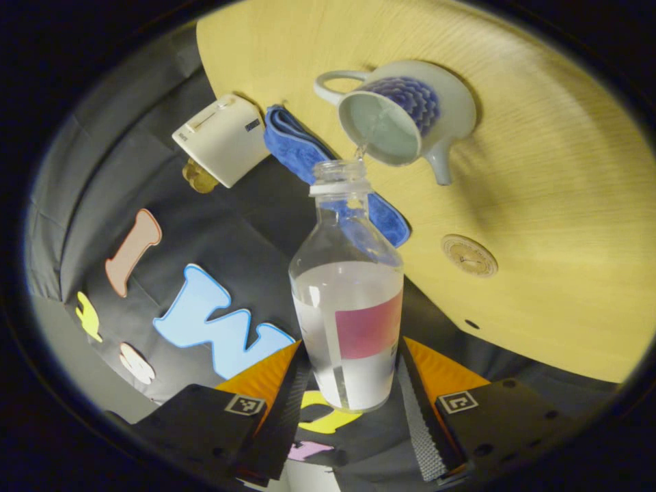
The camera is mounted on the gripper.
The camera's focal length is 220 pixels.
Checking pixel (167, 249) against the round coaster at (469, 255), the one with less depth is the round coaster at (469, 255).
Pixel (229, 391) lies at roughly 2.9 inches from the camera.
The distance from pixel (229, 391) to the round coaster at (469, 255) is 11.8 inches.
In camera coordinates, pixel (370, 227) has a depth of 4.1 inches.
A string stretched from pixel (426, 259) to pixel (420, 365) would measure 12.9 inches.
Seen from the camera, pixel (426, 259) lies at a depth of 15.3 inches.
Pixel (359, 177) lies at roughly 3.9 inches from the camera.
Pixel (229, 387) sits 3.0 inches from the camera.
